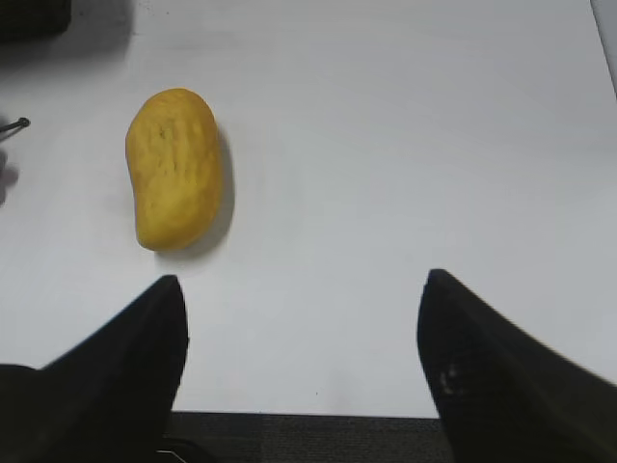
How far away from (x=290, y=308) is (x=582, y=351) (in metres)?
0.20

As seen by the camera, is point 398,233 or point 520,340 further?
point 398,233

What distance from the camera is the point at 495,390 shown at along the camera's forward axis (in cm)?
8.0

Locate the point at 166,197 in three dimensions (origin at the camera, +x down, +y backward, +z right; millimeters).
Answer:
(-10, -293, -89)

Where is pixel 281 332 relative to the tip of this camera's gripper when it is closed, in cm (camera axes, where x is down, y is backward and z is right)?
(5.2, -19.0, -1.8)

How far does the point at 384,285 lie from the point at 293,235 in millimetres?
72

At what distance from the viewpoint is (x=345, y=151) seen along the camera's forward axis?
0.37 metres

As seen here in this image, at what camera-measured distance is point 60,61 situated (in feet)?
1.26

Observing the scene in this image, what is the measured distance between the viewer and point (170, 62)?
1.282 feet

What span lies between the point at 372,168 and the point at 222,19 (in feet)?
0.62

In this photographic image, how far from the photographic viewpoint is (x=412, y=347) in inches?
12.27

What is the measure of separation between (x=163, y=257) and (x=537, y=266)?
0.862 ft

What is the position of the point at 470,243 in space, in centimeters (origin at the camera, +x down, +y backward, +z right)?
(2.1, -34.3, 11.6)

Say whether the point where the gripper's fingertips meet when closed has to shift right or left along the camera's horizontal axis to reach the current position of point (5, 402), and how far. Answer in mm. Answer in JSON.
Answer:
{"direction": "left", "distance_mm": 43}

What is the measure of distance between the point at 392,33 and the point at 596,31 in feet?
0.61

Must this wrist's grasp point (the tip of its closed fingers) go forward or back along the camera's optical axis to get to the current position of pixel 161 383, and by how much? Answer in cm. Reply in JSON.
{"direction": "back", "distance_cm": 1.9}

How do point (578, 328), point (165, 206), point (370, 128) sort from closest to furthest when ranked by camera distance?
point (165, 206) → point (578, 328) → point (370, 128)

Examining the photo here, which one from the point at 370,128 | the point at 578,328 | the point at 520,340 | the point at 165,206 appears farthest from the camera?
the point at 370,128

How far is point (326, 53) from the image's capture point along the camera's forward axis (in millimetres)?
404

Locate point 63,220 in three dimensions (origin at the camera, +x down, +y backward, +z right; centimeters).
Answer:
(0.5, -33.3, -17.3)

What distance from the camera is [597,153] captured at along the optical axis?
37.8 cm

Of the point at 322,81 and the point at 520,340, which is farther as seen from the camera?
the point at 322,81

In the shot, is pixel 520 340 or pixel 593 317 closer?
pixel 520 340

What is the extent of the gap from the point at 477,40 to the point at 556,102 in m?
0.09

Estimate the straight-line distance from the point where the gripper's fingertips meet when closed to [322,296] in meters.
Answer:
0.20

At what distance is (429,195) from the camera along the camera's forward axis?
0.36m

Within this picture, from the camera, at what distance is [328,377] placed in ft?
0.99
